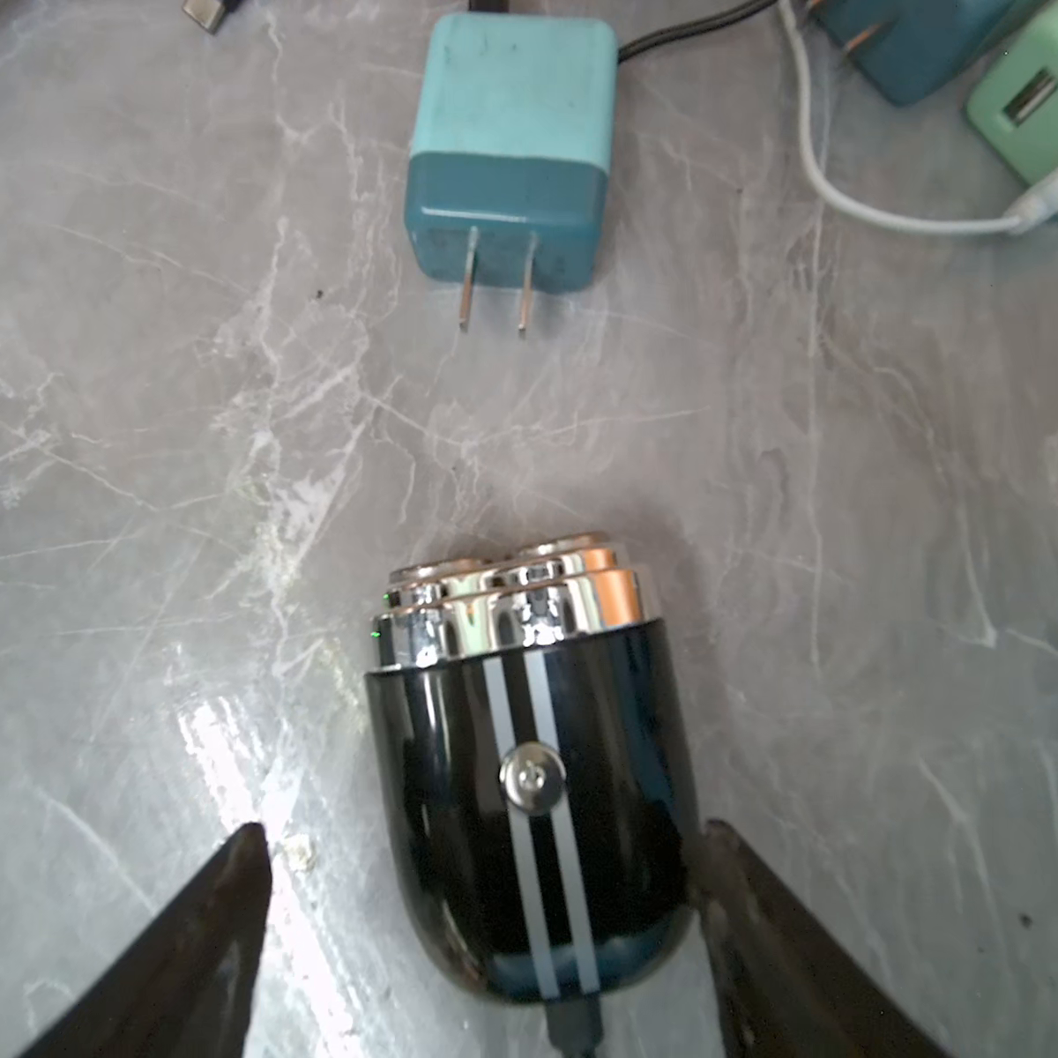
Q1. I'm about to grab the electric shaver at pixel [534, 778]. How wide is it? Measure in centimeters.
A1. 5.2 cm

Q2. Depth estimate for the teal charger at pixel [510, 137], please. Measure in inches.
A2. 4.7 in

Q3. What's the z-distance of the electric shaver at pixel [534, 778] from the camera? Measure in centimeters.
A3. 9.5 cm

